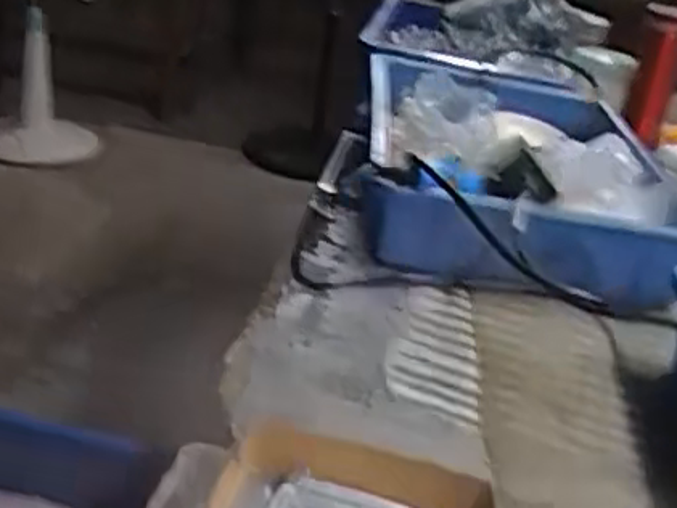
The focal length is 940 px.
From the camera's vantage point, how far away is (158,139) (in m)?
2.475

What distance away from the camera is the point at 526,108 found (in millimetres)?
1077

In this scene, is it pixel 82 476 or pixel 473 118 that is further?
pixel 473 118

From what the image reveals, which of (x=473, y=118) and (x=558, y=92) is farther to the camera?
(x=558, y=92)

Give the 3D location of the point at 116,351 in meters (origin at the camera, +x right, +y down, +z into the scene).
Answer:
(-0.378, 0.166, 1.597)

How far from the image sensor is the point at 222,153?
2303 millimetres

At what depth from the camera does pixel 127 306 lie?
1.589m

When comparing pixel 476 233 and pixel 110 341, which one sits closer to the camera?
pixel 476 233

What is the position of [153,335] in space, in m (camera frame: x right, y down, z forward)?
(-0.310, 0.136, 1.572)

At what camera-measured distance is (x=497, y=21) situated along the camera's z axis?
1.369m

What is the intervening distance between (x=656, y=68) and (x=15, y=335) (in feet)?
3.712

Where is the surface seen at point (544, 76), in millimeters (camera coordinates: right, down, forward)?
(249, -215, 1144)

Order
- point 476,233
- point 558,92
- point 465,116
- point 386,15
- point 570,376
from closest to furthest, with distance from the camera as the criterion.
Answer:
point 570,376, point 476,233, point 465,116, point 558,92, point 386,15

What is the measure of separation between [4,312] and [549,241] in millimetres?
1169

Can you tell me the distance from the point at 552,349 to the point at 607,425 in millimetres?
97

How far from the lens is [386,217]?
0.751m

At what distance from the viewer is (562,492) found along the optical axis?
1.769ft

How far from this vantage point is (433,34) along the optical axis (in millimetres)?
1252

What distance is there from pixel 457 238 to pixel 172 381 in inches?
36.38

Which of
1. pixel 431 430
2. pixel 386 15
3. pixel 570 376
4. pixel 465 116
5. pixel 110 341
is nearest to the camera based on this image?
pixel 431 430

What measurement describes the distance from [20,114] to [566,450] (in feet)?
7.222

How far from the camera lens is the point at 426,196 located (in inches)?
28.71

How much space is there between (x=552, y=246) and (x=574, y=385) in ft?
0.470
